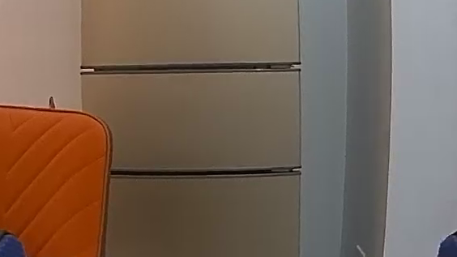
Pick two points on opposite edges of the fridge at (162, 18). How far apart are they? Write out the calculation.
Actual span ≈ 51.3 cm
Edge pixels: (82, 19), (298, 17)
Span in pixels = √((298 − 82)² + (19 − 17)²) = 216 px
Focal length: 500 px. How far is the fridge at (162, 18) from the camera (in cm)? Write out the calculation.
Depth = focal length × actual span / span in pixels = 500 × 51.3 / 216 = 118.8 cm
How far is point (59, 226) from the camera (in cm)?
58.7
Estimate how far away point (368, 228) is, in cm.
141.3
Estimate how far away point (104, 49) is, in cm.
115.1
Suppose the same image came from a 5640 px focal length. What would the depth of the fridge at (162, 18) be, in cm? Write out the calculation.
Depth = focal length × actual span / span in pixels = 5640 × 51.3 / 216 = 1339.5 cm
